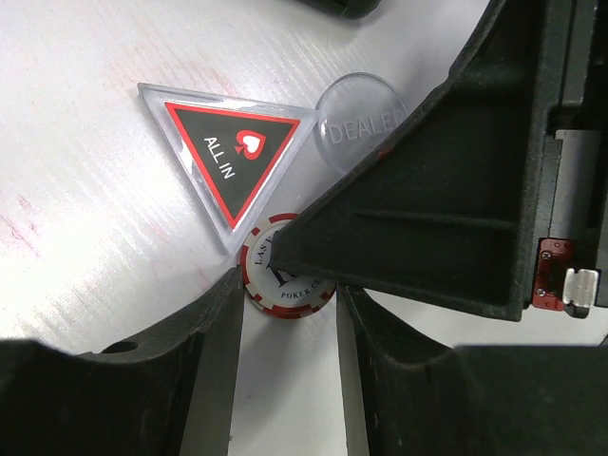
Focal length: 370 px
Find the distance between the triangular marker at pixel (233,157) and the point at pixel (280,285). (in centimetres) 5.3 cm
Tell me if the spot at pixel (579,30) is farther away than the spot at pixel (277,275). No
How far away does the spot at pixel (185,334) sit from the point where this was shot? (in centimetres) 8.3 cm
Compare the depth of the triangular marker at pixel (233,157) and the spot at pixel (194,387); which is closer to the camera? The spot at pixel (194,387)
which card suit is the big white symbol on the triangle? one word Heart
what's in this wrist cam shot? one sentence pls A black gripper is over a pale surface with a red-edged poker chip, a triangular all-in marker and a clear dealer disc, with a large black plastic part covering the right side.
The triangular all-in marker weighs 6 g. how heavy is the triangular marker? The triangular marker weighs 6 g.
